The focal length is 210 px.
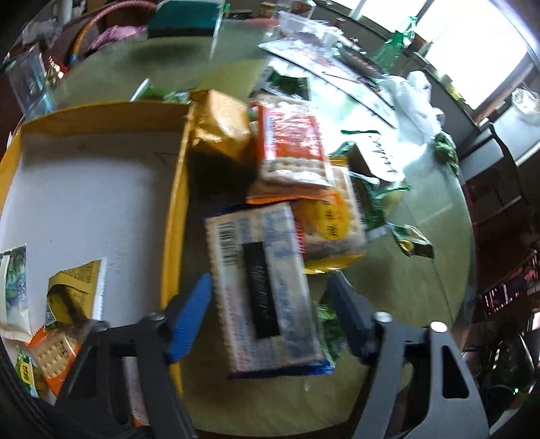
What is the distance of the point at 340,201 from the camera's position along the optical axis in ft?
0.536

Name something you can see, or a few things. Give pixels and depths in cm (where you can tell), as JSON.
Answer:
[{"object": "orange cracker pack", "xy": [290, 142], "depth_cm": 15.3}, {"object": "yellow box", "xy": [178, 202], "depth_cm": 11.8}, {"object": "teal box", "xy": [182, 20]}, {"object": "gold bag", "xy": [219, 128], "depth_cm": 14.2}]

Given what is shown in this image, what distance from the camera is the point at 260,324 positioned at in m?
0.110

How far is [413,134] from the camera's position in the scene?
362 mm

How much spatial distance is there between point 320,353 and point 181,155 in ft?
0.485

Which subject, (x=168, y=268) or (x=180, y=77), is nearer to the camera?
(x=168, y=268)

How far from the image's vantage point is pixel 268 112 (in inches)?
6.41

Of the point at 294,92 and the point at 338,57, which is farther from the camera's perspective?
the point at 338,57

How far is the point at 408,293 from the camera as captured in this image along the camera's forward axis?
21.7 cm

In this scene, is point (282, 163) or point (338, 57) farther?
point (338, 57)

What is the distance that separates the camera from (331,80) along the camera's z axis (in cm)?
31.3

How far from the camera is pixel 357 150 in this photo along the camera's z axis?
220 millimetres

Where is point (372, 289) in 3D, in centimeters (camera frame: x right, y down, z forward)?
(11.8, 7.5, 20.5)

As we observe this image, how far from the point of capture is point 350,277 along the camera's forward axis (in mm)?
202

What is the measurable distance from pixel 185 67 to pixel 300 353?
371 millimetres

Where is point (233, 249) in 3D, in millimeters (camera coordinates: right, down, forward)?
(-21, 16, 126)

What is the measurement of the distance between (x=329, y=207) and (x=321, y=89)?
0.253m

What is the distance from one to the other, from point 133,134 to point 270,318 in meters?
0.190
